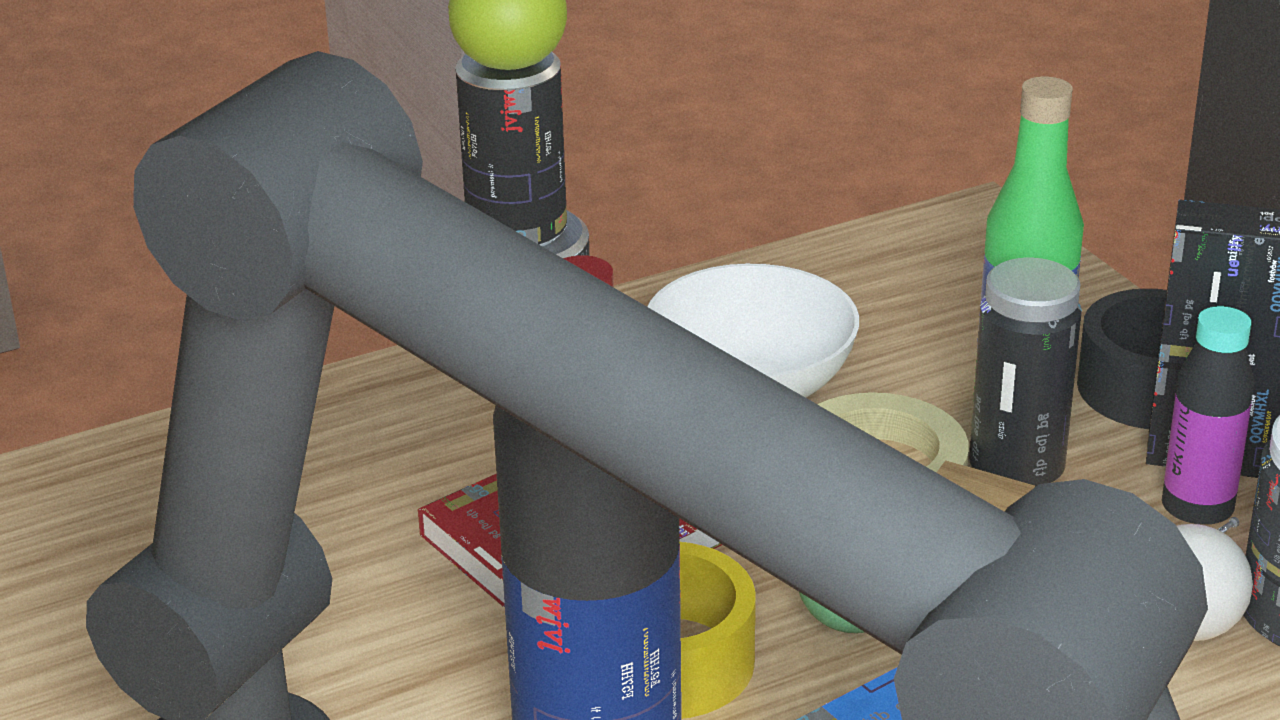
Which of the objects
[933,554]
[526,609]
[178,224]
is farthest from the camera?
[526,609]

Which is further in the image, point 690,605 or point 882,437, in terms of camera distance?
point 882,437

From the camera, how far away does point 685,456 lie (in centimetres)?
82.3

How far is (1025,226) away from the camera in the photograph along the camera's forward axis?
4.525 feet

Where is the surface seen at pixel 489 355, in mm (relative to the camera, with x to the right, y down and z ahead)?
(-58, -2, 861)

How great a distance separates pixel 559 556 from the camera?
1.059 meters

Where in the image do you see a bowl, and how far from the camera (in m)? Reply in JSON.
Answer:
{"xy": [767, 319], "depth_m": 1.539}

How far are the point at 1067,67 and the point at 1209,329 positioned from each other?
2575 mm

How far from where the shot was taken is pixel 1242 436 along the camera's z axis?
134.1 cm

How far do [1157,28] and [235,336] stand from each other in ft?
10.553

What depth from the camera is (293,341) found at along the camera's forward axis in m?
0.962

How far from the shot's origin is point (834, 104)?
12.152ft

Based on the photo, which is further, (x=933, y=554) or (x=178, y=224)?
(x=178, y=224)

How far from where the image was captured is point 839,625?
1263mm

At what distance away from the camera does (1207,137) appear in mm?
1816

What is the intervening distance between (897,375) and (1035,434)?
0.162 m

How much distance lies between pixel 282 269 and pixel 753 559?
0.225m

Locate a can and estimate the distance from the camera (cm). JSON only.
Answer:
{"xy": [514, 145], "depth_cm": 140.5}

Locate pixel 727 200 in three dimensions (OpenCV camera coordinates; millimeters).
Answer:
(134, -244, 3435)
